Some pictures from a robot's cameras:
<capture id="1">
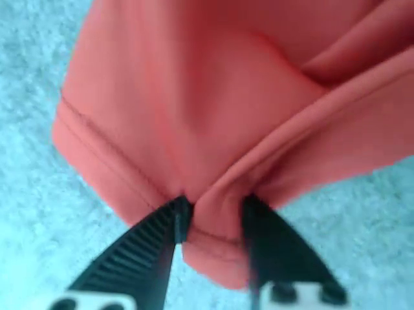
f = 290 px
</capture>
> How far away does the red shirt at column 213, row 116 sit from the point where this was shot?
Close to 11.3 centimeters.
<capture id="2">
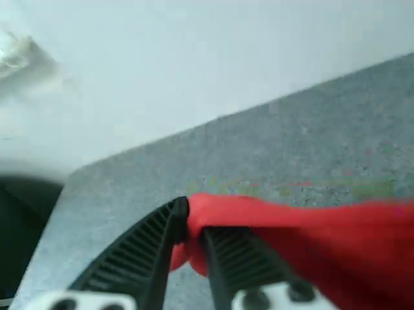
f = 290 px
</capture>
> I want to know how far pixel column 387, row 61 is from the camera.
Approximately 46.6 centimeters.
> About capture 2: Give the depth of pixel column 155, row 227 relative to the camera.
That's 11.2 centimeters.
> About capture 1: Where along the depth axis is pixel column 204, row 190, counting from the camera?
It's about 12.4 centimeters away.
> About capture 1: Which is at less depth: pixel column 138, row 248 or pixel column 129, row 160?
Pixel column 138, row 248, it seems.
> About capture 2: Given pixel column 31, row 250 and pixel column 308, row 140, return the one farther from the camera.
Pixel column 31, row 250, it's more distant.
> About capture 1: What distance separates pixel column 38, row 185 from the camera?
Pixel column 38, row 185 sits about 13.8 centimeters away.
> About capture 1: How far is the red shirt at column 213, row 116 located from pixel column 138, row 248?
That's roughly 5.5 centimeters.
